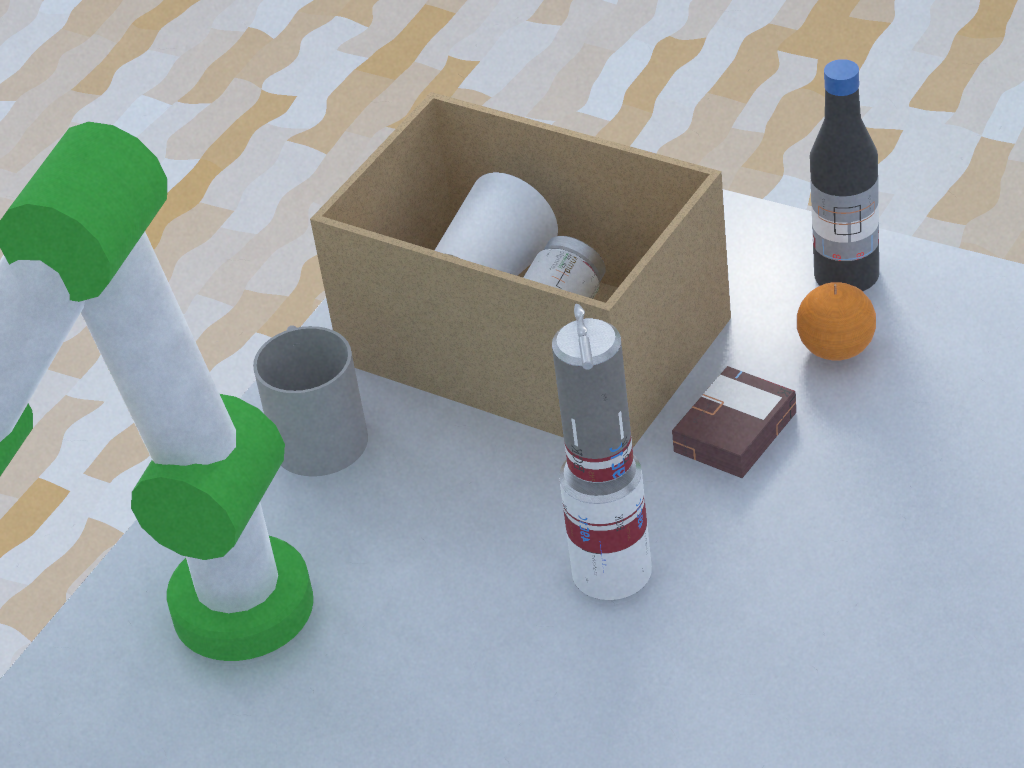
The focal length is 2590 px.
The camera depth at the mug located at (x=312, y=399) is 2.20 m.
As the crow flies, the mug located at (x=312, y=399) to the can located at (x=607, y=533) is 0.30 m.
The cup located at (x=500, y=224) is at a depth of 2.30 m.
The distance between the lens and pixel (x=676, y=327) is 2.26 m.
The Euclidean distance from the cup located at (x=500, y=224) to the bottle located at (x=844, y=186) measures 0.31 m.
In this image, the depth of the bottle located at (x=844, y=186) is roughly 2.28 m.
Pixel (x=486, y=205) appears at a camera distance of 2.31 m.
The depth of the can located at (x=607, y=533) is 2.06 m.
